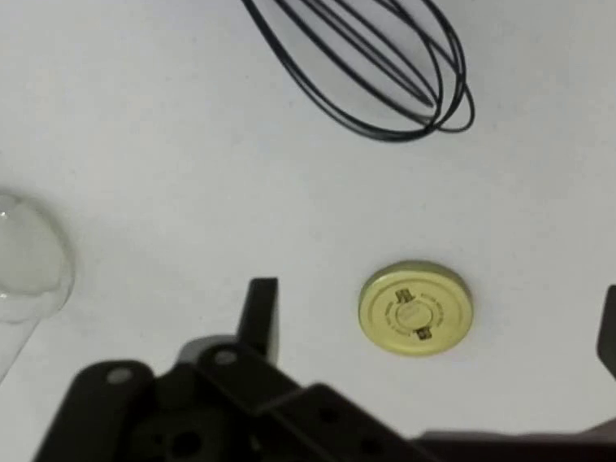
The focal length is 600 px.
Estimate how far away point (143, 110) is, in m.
0.308
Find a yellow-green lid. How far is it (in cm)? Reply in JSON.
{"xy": [415, 309], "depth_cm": 35.5}
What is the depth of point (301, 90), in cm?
29.5
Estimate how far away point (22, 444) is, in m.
0.477
